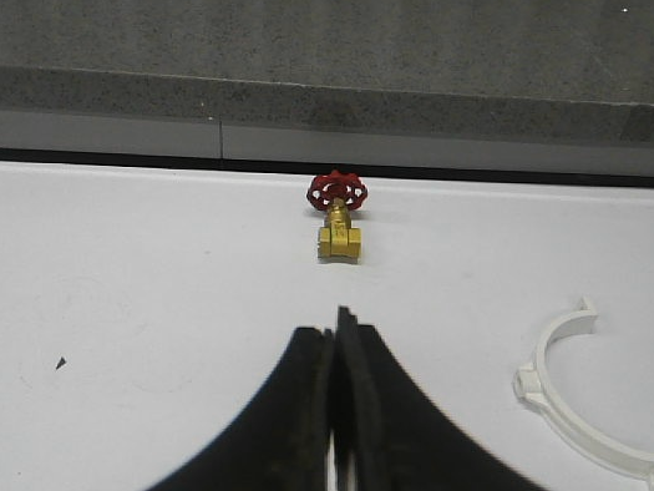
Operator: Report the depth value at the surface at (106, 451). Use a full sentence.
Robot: From where the picture was taken, the surface at (106, 451) is about 36.5 centimeters away.
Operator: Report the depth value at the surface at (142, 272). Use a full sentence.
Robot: From where the picture was taken, the surface at (142, 272) is about 47.7 centimeters away.
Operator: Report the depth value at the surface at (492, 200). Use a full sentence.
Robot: From where the picture was taken, the surface at (492, 200) is about 58.2 centimeters away.
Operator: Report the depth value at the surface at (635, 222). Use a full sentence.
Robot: From where the picture was taken, the surface at (635, 222) is about 57.2 centimeters away.
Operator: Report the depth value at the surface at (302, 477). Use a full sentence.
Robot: From where the picture was taken, the surface at (302, 477) is about 6.8 centimeters away.
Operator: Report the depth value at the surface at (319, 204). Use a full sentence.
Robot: From where the picture was taken, the surface at (319, 204) is about 53.9 centimeters away.
